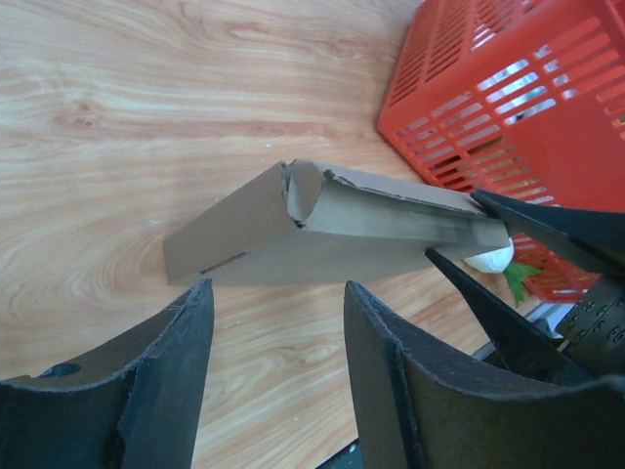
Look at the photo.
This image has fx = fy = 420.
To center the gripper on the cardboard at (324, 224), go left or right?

right

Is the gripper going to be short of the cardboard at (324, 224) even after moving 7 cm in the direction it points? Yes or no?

No

